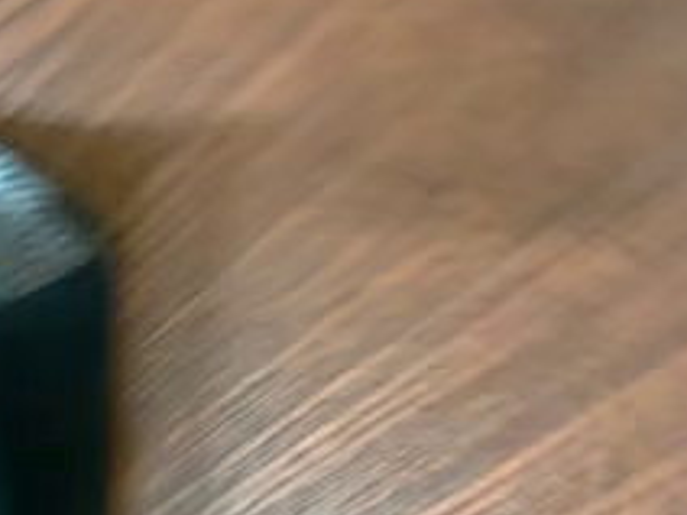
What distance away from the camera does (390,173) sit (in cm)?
15.3

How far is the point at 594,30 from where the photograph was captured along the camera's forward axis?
146 mm

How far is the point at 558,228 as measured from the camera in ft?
0.501

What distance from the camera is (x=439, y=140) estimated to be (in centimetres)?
15.1

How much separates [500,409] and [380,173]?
40mm

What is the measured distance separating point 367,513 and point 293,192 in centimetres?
5.3

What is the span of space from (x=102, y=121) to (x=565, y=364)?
77 mm

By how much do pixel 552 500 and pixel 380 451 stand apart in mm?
27

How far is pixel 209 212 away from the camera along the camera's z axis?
0.156 metres

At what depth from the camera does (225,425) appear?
16.5 cm

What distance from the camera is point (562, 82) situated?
148 millimetres

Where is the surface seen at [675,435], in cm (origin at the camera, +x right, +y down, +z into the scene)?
(4.8, 2.6, 15.9)

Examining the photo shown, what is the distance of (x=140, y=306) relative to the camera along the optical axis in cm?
16.1

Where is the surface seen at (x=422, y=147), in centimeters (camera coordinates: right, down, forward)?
(1.1, -1.5, 15.1)

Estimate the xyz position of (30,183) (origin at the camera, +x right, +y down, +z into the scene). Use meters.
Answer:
(-0.048, -0.011, 0.157)

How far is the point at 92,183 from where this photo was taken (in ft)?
0.512
